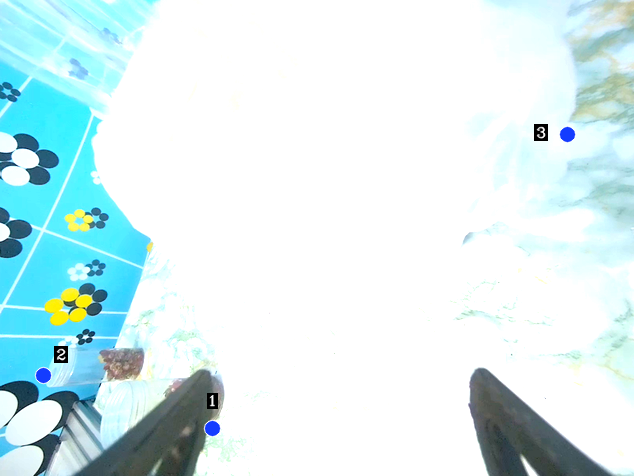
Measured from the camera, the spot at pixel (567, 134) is 25.9 cm away.
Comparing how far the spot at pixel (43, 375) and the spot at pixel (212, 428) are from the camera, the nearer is the spot at pixel (212, 428).
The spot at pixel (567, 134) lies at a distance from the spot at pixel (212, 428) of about 55.7 cm.
